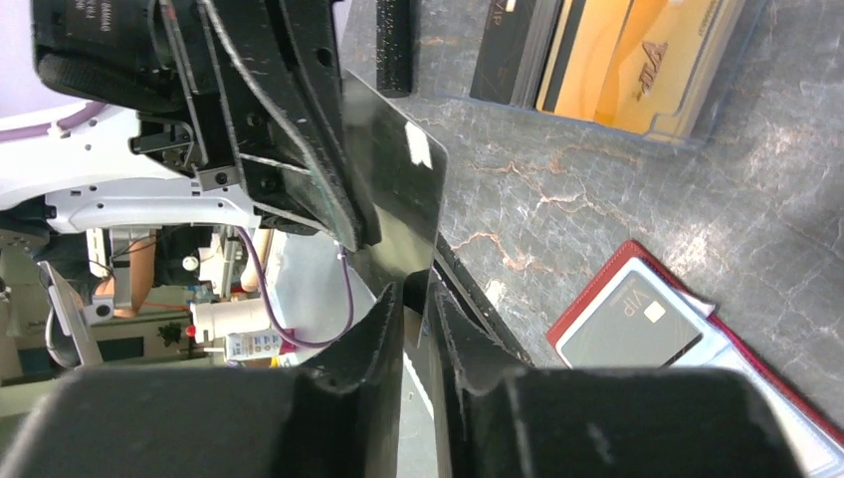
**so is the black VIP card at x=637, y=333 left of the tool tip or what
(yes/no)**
No

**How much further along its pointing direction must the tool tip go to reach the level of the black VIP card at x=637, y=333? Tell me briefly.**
4.4 cm ahead.

